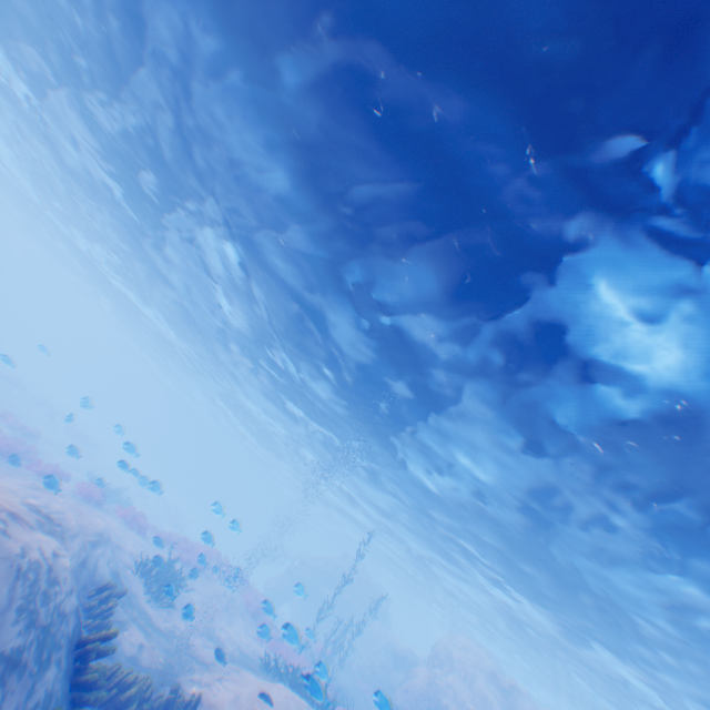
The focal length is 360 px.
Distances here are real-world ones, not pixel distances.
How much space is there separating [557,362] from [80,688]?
39.2 ft

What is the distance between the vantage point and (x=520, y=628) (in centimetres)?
2756

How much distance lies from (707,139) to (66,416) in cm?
5310

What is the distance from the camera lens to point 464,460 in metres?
15.3

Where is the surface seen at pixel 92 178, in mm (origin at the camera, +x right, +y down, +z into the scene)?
(-15035, -10140, 20344)

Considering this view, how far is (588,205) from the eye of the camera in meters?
6.27

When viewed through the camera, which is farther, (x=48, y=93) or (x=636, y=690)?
(x=636, y=690)

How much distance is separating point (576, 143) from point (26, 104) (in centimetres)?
2724

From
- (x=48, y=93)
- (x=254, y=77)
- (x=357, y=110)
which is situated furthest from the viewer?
(x=48, y=93)

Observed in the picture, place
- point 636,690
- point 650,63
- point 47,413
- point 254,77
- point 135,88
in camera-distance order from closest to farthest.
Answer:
point 650,63, point 254,77, point 135,88, point 636,690, point 47,413

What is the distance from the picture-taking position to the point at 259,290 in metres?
16.6

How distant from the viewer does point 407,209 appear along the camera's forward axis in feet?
28.3

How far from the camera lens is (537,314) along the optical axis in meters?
8.35

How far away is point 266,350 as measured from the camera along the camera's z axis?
21.4m

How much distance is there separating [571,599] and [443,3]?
78.1ft

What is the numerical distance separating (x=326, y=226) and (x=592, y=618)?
2261 cm

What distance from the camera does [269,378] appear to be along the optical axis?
82.0 feet

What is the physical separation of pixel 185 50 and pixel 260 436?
126 feet

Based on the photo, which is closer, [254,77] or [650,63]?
[650,63]

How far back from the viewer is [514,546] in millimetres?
18016

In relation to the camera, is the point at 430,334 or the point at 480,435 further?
the point at 480,435

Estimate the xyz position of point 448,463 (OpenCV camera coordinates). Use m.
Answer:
(4.32, 4.98, 16.36)

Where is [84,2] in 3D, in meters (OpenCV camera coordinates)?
(-8.29, -10.81, 10.90)
